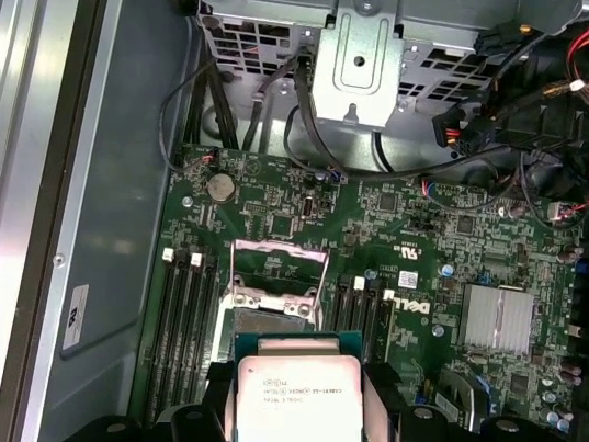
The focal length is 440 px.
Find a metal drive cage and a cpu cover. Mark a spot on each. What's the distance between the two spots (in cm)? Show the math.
Metal drive cage: pixel (360, 48), depth ≈ 24.5 cm
Cpu cover: pixel (279, 268), depth ≈ 31.8 cm
Difference in the image plane ≈ 14.2 cm
Depth difference = 31.8 - 24.5 = 7.3 cm
Distance = sqrt(difference in the image plane^2 + depth difference^2) = sqrt(14.2^2 + 7.3^2) = 16.0 cm
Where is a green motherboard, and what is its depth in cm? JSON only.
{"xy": [409, 234], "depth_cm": 31.7}
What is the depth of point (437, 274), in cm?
31.4
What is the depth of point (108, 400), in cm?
28.5
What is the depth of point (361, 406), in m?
0.140
